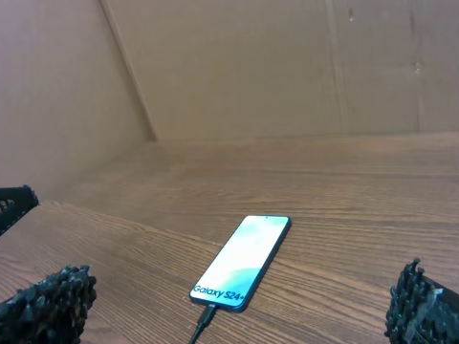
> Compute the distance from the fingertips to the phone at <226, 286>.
The gap is 27.7 centimetres.
